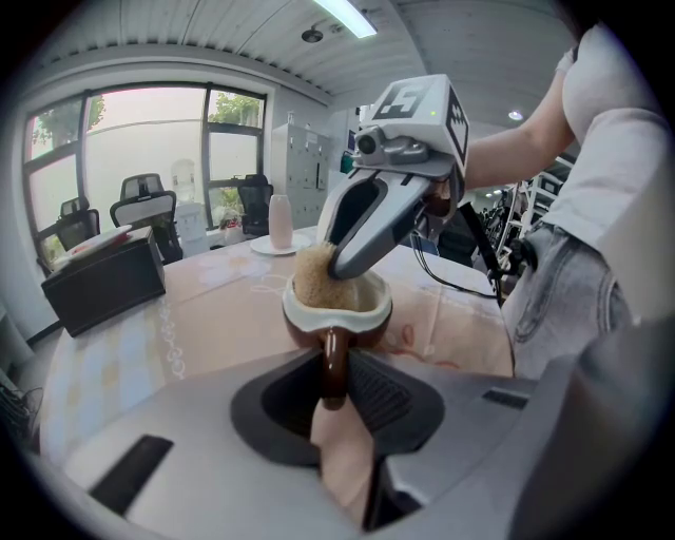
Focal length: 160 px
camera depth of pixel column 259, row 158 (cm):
210.0
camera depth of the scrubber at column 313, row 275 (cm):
11.5
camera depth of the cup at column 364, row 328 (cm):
10.2
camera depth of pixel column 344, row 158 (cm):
278.4
